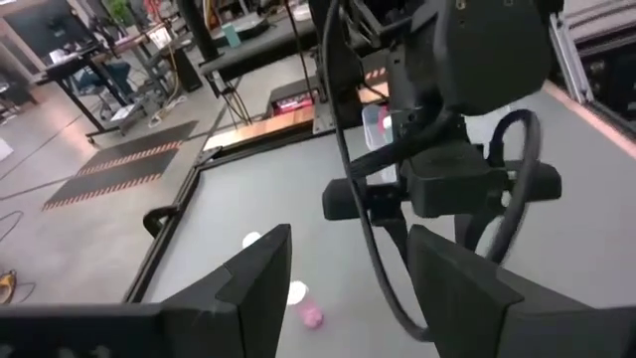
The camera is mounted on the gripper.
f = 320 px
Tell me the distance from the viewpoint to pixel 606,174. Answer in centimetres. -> 39.6 cm
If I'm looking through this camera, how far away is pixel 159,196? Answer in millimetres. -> 2509 mm
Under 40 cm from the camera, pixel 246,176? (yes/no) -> no
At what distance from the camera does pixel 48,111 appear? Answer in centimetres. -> 495.7 cm
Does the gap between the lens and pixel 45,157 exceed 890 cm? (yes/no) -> no
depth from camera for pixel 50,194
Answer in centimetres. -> 327.9 cm
